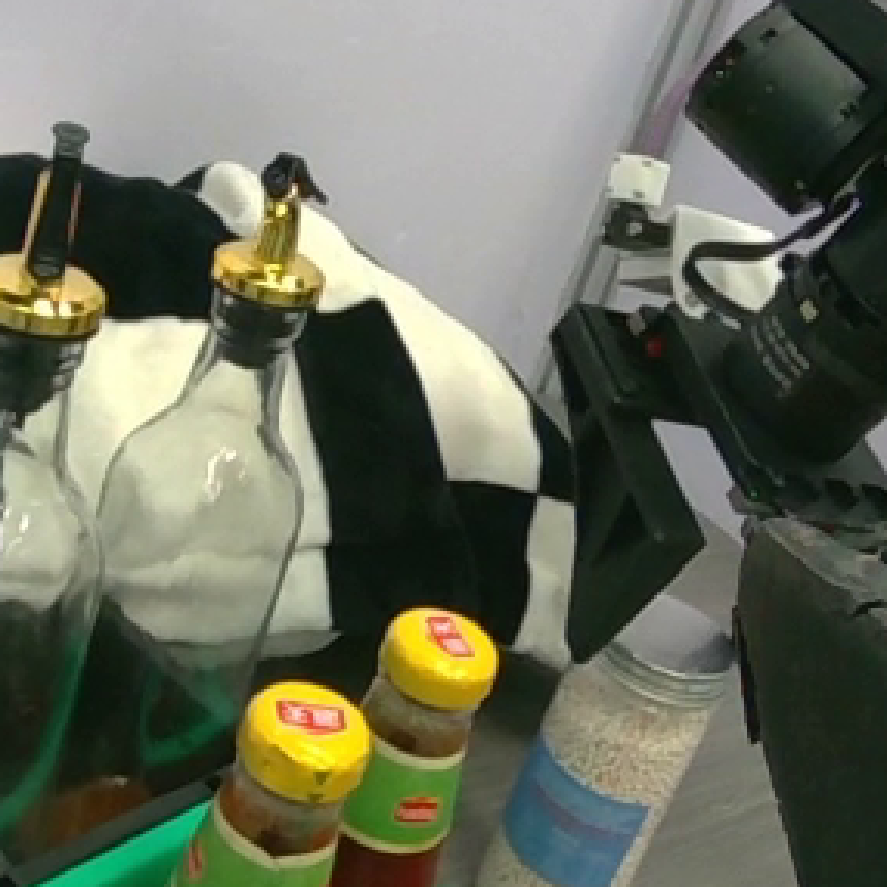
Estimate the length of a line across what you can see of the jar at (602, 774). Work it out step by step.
Physical size ≈ 5.5 cm
Endpoints: (535, 741), (666, 806)
Size in the image = √((666 − 535)² + (806 − 741)²) = 146 px
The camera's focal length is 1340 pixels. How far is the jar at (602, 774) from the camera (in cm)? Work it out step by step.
Distance from the camera = focal length × physical size / size in the image = 1340 × 5.5 / 146 = 50.5 cm
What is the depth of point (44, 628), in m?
0.38
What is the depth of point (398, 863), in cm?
39.6
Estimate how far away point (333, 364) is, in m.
0.60
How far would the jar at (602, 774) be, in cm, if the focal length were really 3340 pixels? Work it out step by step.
Distance from the camera = focal length × physical size / size in the image = 3340 × 5.5 / 146 = 125.8 cm
